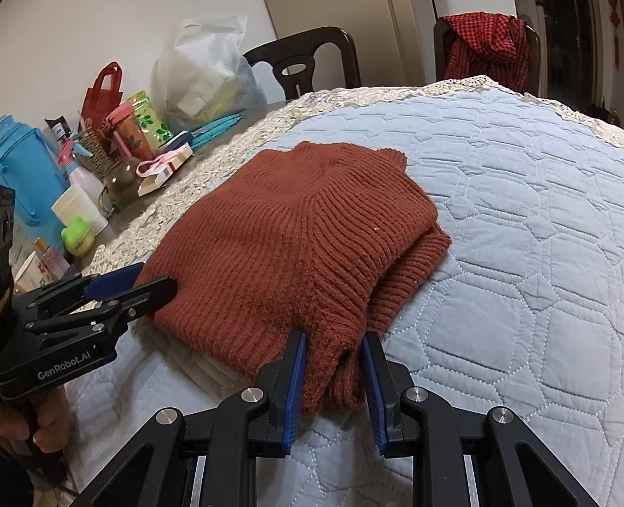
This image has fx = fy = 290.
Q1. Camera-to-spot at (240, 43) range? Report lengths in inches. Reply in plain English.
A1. The spot at (240, 43) sits about 26.4 in away.

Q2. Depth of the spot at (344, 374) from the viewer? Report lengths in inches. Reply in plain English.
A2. Roughly 4.3 in from the viewpoint.

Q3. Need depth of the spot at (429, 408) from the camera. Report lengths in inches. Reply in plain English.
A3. Its depth is about 2.6 in.

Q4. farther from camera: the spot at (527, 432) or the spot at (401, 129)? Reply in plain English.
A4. The more distant is the spot at (401, 129).

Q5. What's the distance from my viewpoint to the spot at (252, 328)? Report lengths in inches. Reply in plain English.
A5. Close to 5.2 in.

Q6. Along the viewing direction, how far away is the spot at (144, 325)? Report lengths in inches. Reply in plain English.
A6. I'd say 7.5 in.

